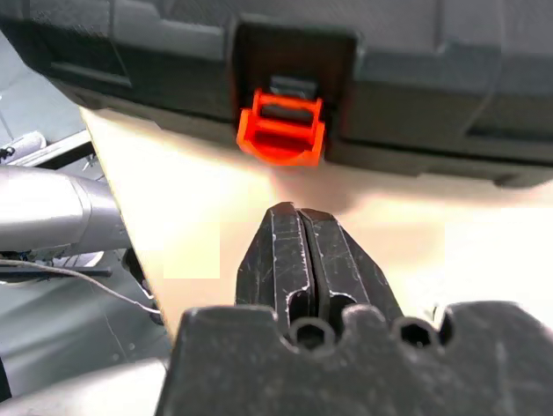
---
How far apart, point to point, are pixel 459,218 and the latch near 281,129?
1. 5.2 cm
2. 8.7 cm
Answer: 2
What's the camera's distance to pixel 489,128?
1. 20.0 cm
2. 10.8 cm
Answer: 2
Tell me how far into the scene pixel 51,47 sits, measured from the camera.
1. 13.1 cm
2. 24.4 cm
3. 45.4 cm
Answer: 1
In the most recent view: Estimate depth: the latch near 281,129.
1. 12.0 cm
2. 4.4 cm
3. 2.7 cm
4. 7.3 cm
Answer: 1
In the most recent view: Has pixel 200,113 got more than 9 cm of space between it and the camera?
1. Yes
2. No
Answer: 1
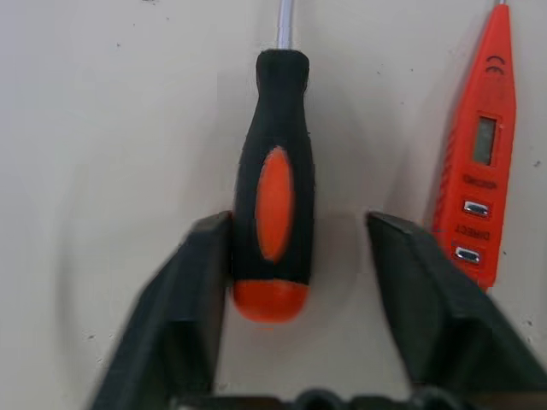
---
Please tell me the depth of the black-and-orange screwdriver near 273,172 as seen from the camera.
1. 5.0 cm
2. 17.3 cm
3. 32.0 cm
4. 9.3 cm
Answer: 4
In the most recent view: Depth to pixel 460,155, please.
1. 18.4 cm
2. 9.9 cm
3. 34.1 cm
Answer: 2
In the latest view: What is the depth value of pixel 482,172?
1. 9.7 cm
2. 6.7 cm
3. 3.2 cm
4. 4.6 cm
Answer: 1
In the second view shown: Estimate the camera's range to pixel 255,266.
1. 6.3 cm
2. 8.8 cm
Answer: 2
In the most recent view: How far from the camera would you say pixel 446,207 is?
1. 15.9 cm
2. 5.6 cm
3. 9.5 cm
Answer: 3
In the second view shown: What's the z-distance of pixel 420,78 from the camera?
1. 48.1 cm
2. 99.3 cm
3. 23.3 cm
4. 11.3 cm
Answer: 4
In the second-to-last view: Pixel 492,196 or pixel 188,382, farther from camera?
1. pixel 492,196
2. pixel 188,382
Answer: 1
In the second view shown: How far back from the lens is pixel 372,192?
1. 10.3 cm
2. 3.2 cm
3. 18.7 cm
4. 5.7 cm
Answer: 1
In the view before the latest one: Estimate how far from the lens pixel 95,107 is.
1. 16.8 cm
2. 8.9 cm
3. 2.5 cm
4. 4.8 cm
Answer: 1
